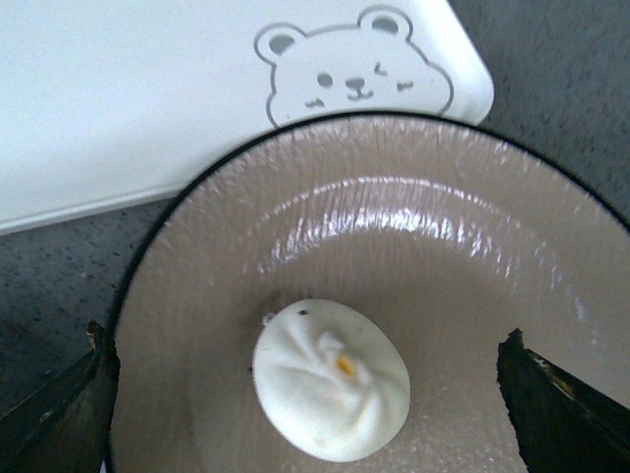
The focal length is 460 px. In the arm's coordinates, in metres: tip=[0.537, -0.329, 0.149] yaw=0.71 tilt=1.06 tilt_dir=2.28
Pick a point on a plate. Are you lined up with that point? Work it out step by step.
Plate: pixel (435, 208)
Spot straight below the gripper: (283, 418)
Offset right in the image ≈ 0.066 m
Offset up in the image ≈ 0.086 m
Image right, in the arm's axes = (cos(yaw), sin(yaw)) = (cos(0.71), sin(0.71)) = (0.758, 0.652)
Image up, in the arm's axes = (-sin(yaw), cos(yaw)) = (-0.652, 0.758)
Move = offset right × image right + offset up × image up = 0.066 × (0.758, 0.652) + 0.086 × (-0.652, 0.758) = (-0.006, 0.108) m
New position = tip + move = (0.537, -0.329) + (-0.006, 0.108) = (0.531, -0.221) m
Length of the move = √((-0.006)² + 0.108²) = 0.108 m
Lined up (within 0.02 m)? 0.108 ≥ 0.02, so no
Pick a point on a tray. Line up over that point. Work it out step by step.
Tray: pixel (125, 106)
Spot straight below the gripper: (283, 418)
Offset right in the image ≈ -0.084 m
Offset up in the image ≈ 0.167 m
Image right, in the arm's axes = (cos(yaw), sin(yaw)) = (cos(0.71), sin(0.71)) = (0.758, 0.652)
Image up, in the arm's axes = (-sin(yaw), cos(yaw)) = (-0.652, 0.758)
Move = offset right × image right + offset up × image up = -0.084 × (0.758, 0.652) + 0.167 × (-0.652, 0.758) = (-0.173, 0.072) m
New position = tip + move = (0.537, -0.329) + (-0.173, 0.072) = (0.364, -0.257) m
Length of the move = √((-0.173)² + 0.072²) = 0.187 m
Lined up before the move (within 0.02 m)? 0.187 ≥ 0.02, so no
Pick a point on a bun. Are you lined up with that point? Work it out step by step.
Bun: pixel (331, 379)
Spot straight below the gripper: (283, 418)
Offset right in the image ≈ 0.016 m
Offset up in the image ≈ 0.011 m
Image right, in the arm's axes = (cos(yaw), sin(yaw)) = (cos(0.71), sin(0.71)) = (0.758, 0.652)
Image up, in the arm's axes = (-sin(yaw), cos(yaw)) = (-0.652, 0.758)
Move = offset right × image right + offset up × image up = 0.016 × (0.758, 0.652) + 0.011 × (-0.652, 0.758) = (0.005, 0.019) m
New position = tip + move = (0.537, -0.329) + (0.005, 0.019) = (0.542, -0.310) m
Length of the move = √(0.005² + 0.019²) = 0.01965 m
Lined up (within 0.02 m)? 0.01965 < 0.02, so yes
